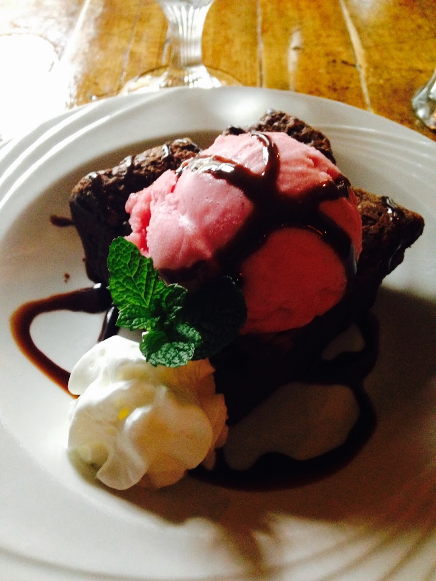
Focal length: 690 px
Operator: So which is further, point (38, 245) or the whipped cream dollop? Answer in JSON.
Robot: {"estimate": "point (38, 245)"}
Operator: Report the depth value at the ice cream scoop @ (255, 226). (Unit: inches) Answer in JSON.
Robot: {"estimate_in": 7.3}
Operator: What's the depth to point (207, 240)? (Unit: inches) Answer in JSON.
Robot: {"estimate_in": 7.4}
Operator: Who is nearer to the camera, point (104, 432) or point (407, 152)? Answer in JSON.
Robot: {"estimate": "point (104, 432)"}
